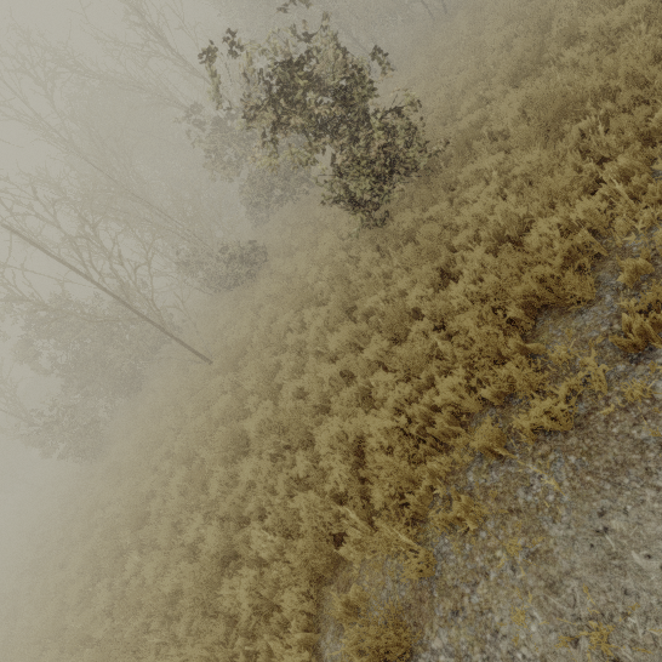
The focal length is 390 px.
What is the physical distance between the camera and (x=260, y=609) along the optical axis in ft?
16.7

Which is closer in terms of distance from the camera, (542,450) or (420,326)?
(542,450)

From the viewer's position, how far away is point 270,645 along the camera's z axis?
4361mm

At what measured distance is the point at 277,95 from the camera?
21.7ft

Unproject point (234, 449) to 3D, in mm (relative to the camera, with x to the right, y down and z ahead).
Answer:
(-2105, 2590, 8422)

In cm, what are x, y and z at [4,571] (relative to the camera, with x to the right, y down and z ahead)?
(-1497, 1104, 1765)

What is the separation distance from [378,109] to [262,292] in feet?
23.1

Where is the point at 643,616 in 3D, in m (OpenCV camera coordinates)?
(2.10, 1.92, 2.54)

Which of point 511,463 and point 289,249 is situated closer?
point 511,463

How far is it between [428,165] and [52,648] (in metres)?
14.3

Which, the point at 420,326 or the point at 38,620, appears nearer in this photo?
the point at 420,326

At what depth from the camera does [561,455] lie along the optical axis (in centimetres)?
353

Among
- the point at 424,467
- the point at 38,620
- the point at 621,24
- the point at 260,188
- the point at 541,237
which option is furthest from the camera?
the point at 260,188

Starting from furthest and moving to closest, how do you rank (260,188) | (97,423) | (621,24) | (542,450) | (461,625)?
1. (97,423)
2. (260,188)
3. (621,24)
4. (542,450)
5. (461,625)

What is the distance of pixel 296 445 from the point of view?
23.7 ft

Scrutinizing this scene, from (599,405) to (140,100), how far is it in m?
33.9

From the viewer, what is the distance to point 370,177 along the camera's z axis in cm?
784

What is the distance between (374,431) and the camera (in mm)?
4862

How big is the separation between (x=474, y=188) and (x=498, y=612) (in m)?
6.57

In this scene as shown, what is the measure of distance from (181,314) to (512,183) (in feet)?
77.2

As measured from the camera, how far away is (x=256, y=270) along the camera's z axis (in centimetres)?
1700

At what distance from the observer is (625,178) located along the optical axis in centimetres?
495

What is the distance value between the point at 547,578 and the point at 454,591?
0.86 metres
